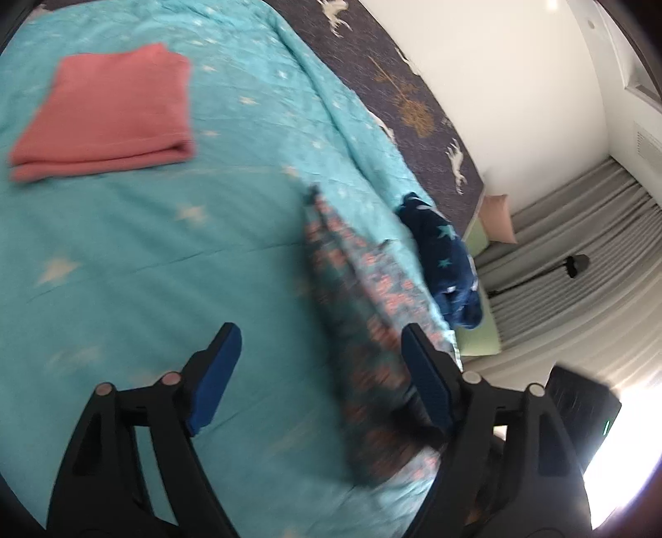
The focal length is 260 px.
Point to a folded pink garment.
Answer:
[108, 112]

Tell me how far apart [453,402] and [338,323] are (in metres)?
0.120

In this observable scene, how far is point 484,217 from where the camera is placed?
131.9cm

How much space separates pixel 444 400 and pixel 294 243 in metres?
0.168

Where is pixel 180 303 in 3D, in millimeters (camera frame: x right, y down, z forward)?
(-78, 23, 125)

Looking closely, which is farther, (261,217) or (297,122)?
(297,122)

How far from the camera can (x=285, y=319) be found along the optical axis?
0.545 ft

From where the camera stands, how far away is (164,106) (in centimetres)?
18.7

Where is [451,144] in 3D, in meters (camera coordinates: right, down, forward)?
(0.672, -0.598, 1.082)

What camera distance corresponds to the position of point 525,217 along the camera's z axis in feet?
4.540

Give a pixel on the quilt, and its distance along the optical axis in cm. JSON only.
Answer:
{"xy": [145, 256], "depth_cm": 12.5}

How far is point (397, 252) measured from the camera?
431 mm

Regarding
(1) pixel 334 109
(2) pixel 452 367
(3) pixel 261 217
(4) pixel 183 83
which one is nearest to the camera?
(2) pixel 452 367

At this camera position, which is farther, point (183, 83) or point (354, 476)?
point (183, 83)

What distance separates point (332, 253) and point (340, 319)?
0.054 metres

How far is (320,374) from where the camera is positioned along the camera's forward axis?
161 millimetres

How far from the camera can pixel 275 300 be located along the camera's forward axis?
6.65 inches

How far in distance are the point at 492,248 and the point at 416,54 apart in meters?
1.320

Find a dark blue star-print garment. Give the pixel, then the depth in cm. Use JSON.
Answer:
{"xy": [447, 264], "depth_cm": 47.9}

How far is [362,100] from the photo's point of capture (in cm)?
78.6
